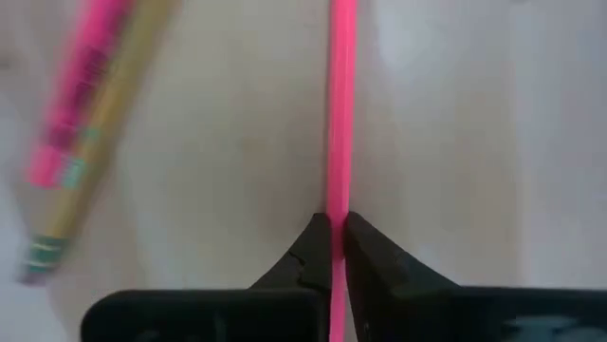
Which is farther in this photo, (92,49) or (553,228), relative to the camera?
(553,228)

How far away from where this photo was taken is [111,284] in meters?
0.108

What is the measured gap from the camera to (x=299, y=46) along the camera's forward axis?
95 millimetres

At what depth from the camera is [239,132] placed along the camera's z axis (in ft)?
0.325

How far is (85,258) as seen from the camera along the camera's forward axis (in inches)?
4.14

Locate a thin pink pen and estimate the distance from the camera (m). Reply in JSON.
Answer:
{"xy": [339, 113], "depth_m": 0.099}

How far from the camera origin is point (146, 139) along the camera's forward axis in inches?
3.86

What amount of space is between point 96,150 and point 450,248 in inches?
4.95

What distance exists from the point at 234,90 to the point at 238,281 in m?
0.066

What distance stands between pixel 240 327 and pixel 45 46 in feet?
0.344

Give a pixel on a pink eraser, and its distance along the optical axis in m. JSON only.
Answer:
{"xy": [33, 275], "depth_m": 0.105}

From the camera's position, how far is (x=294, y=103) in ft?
0.322

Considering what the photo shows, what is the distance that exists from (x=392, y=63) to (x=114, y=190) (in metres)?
0.099

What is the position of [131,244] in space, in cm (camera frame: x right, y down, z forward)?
(-5.9, 2.4, 10.5)

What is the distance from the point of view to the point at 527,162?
106mm

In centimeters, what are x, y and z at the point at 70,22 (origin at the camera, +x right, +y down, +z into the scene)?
(-6.9, -4.5, 9.0)

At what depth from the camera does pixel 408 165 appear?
0.104 meters
